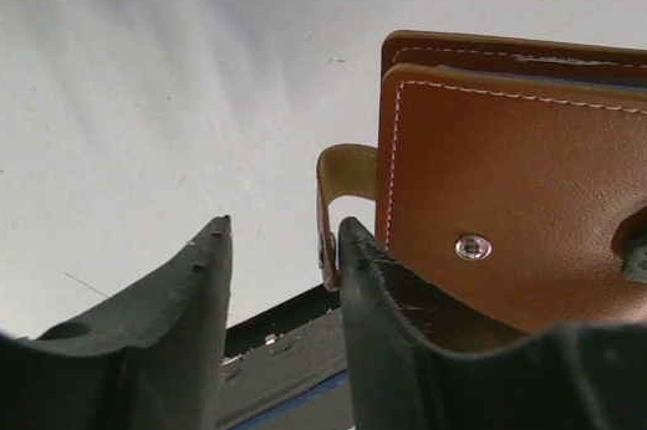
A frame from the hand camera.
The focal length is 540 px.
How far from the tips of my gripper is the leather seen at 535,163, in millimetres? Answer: 67 millimeters from the fingertips.
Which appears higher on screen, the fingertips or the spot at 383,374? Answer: The fingertips are higher in the picture.
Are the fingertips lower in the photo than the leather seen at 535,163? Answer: Yes.
